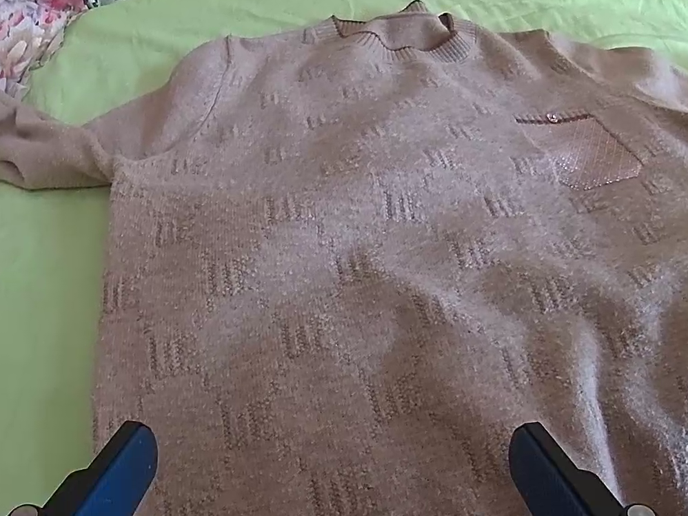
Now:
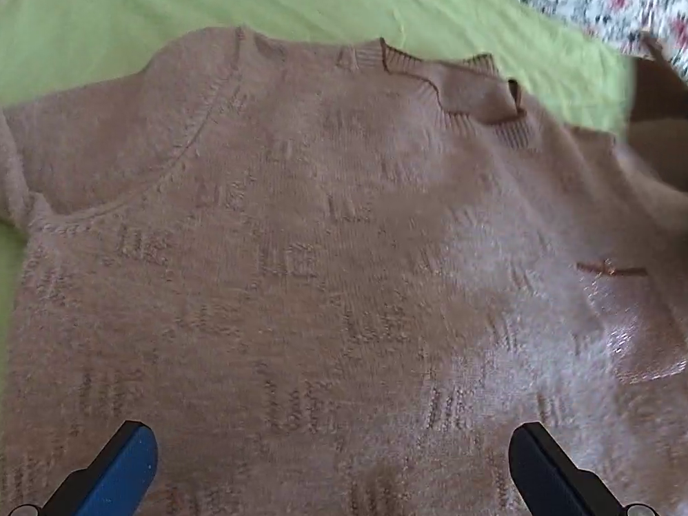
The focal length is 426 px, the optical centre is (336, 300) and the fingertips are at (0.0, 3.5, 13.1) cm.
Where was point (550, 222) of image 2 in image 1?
[490, 99]
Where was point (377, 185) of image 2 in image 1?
[341, 102]
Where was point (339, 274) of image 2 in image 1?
[316, 151]
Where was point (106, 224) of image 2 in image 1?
[164, 160]
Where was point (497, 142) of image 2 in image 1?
[438, 59]
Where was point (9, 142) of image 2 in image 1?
[89, 133]
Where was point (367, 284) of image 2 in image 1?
[334, 150]
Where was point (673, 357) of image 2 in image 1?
[627, 166]
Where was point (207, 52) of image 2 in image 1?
[209, 57]
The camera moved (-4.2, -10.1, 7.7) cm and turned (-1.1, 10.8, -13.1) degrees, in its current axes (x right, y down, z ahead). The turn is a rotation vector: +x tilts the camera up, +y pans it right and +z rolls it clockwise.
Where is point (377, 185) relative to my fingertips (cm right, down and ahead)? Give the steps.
Match in image 1: (341, 102)
Lens distortion: too large to triangulate
Estimated depth ≈ 23.1 cm
Right of the camera ≈ 2.3 cm
Down from the camera ≈ -6.5 cm
From the fingertips = (right, down, depth) − fingertips = (2.3, -6.5, 23.1) − (0.0, 3.5, 13.1) = (2.3, -10.0, 10.0) cm
Is that point where the fingertips would close? no
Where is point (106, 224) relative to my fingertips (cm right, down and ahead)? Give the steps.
Match in image 1: (164, 160)
Lens distortion: too large to triangulate
Estimated depth ≈ 16.7 cm
Right of the camera ≈ -10.2 cm
Down from the camera ≈ -3.4 cm
From the fingertips = (right, down, depth) − fingertips = (-10.2, -3.4, 16.7) − (0.0, 3.5, 13.1) = (-10.2, -6.9, 3.6) cm
Is that point where the fingertips would close? no
